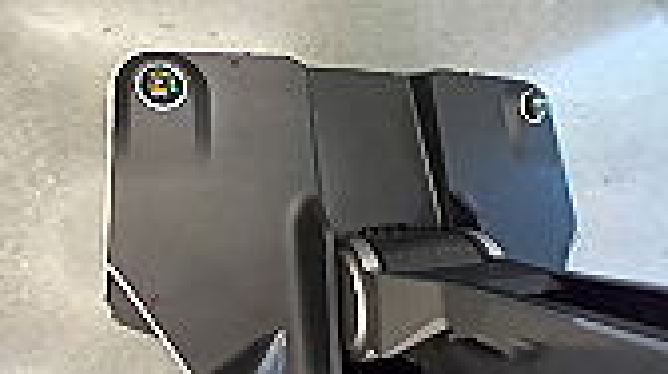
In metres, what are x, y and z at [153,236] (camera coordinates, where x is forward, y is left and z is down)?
(0.392, 0.196, 0.054)

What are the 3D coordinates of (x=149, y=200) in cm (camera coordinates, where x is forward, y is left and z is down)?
(39.7, 20.3, 1.5)

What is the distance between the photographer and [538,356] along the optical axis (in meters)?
0.217

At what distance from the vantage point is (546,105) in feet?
1.934

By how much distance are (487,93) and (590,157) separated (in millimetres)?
700

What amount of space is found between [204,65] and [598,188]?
1124 millimetres

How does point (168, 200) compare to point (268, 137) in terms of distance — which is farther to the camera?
point (268, 137)

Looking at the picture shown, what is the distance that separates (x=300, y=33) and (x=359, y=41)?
0.464 feet

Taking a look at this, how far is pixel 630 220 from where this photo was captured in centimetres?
107.8

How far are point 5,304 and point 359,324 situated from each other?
0.626 m

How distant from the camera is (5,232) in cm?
60.7

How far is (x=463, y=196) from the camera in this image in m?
0.521

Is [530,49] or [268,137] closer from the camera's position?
[268,137]

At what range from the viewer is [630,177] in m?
1.094

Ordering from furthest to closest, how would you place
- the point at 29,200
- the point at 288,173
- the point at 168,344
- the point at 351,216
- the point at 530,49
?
the point at 530,49 > the point at 29,200 > the point at 351,216 > the point at 288,173 > the point at 168,344

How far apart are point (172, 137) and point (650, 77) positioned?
144.7 cm

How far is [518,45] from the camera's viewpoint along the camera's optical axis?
996 mm

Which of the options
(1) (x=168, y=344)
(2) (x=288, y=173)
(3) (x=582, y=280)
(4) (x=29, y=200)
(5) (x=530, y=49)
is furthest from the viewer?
(5) (x=530, y=49)

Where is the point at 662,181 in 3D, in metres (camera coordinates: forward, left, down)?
(1.136, -1.035, -0.019)

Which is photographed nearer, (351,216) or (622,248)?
(351,216)

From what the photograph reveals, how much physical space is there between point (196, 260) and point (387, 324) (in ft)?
0.704

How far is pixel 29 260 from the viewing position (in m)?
0.613

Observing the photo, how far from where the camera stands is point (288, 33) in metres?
0.781
